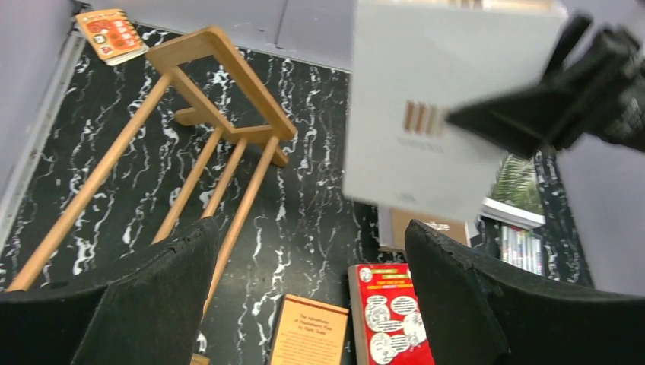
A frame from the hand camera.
- Which word, left or right, makes 'the red book is not to the ___ of the gripper' true from the camera's view?
= left
- Taking the gripper as zero, is the red book's sideways error toward the camera's right or left?
= right
